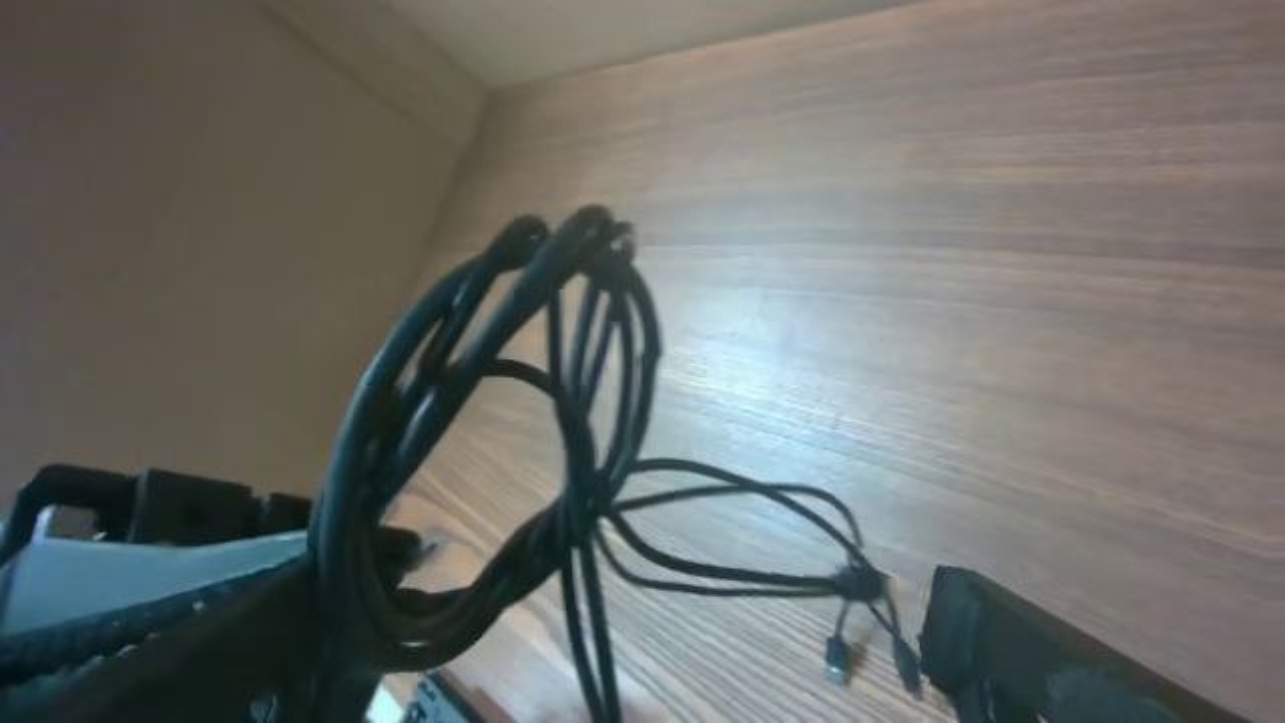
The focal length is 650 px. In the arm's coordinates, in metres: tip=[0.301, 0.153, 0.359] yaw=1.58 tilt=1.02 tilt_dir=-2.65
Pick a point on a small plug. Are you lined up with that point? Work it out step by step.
Small plug: pixel (836, 649)
Spot straight below the gripper: (1034, 645)
Offset right in the image ≈ -0.118 m
Offset up in the image ≈ -0.002 m
Image right, in the arm's axes = (cos(yaw), sin(yaw)) = (cos(1.58), sin(1.58)) = (-0.009, 1.000)
Image up, in the arm's axes = (-sin(yaw), cos(yaw)) = (-1.000, -0.009)
Move = offset right × image right + offset up × image up = -0.118 × (-0.009, 1.000) + (-0.002) × (-1.000, -0.009) = (0.003, -0.118) m
Goal = tip + move = (0.301, 0.153) + (0.003, -0.118) = (0.304, 0.035) m
Length of the move = √(0.003² + (-0.118)²) = 0.118 m
Lined up (within 0.02 m)? 0.118 ≥ 0.02, so no
